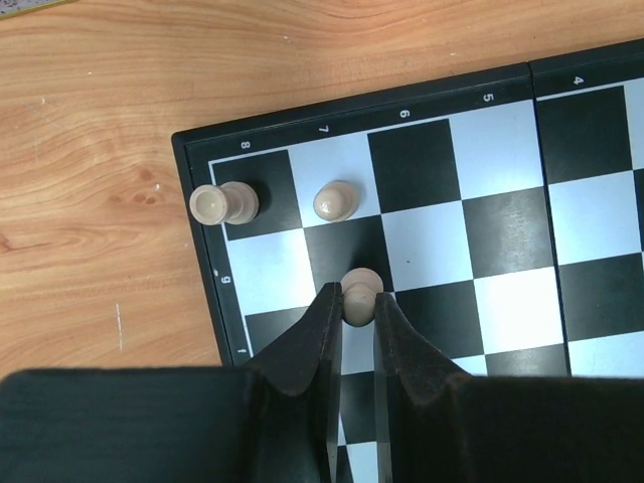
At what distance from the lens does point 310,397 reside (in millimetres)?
61

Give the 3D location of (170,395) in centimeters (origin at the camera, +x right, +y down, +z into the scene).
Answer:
(-1.1, 1.2, 3.4)

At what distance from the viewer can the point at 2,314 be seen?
221 mm

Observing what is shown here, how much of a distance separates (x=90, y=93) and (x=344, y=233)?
13.0 cm

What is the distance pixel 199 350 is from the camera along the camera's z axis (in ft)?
0.682

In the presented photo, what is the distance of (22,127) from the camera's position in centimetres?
20.7

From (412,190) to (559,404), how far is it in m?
0.140

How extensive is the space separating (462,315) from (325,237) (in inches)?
2.48

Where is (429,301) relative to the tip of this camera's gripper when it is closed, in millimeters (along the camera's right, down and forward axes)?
(30, 4, 22)

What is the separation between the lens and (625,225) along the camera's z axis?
15.5 centimetres

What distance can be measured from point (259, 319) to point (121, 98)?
4.50 inches

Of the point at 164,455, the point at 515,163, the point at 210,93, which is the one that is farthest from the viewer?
the point at 210,93

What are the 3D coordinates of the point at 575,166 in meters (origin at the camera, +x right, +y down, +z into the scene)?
(0.096, -0.028, 0.156)

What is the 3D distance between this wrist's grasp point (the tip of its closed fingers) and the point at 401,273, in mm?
30

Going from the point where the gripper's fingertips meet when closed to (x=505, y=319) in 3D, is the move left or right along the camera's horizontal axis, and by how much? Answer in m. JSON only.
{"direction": "right", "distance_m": 0.060}

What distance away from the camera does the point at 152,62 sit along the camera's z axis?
0.194m

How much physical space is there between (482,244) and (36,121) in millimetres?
202

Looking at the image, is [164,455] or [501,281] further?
[501,281]

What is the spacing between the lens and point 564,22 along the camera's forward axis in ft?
0.540

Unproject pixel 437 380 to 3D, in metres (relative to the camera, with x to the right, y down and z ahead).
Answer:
(0.020, 0.024, 0.073)

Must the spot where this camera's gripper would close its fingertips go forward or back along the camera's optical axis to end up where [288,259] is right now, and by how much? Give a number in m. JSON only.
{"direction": "forward", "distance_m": 0.029}

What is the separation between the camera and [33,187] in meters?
0.210

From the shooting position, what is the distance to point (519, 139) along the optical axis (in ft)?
0.517

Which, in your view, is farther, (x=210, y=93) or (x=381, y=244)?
(x=210, y=93)

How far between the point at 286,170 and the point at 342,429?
111 mm

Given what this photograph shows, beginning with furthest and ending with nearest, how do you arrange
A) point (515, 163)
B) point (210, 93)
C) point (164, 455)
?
1. point (210, 93)
2. point (515, 163)
3. point (164, 455)

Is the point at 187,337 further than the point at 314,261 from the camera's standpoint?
Yes
